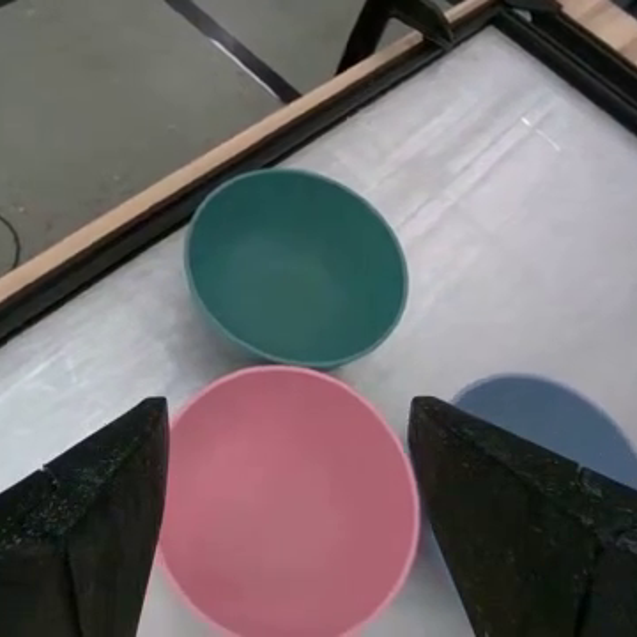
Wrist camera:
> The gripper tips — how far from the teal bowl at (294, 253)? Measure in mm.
Approx. 338 mm
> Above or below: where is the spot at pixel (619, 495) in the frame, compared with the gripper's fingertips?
Below
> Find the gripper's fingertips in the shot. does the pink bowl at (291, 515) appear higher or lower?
Lower
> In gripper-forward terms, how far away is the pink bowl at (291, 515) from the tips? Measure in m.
Approx. 0.204 m
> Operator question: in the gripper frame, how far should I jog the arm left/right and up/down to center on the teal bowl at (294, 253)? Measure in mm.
Right by 31 mm, down by 44 mm
